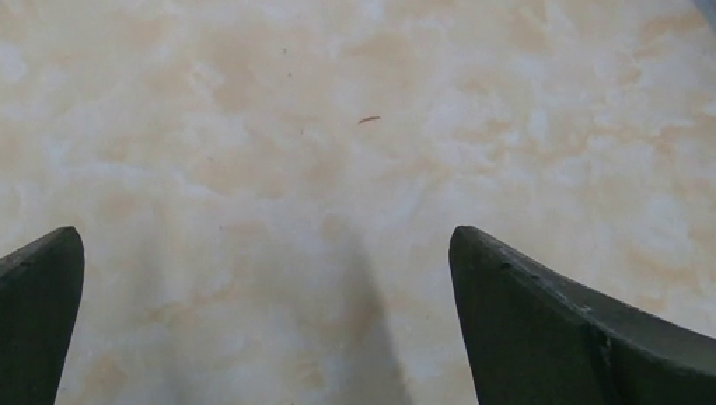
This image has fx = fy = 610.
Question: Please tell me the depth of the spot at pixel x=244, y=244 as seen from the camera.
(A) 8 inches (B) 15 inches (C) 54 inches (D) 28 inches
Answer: A

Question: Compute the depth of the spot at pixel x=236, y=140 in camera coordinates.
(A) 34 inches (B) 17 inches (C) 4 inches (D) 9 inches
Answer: D

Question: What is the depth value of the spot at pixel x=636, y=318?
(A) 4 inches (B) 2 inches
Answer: A

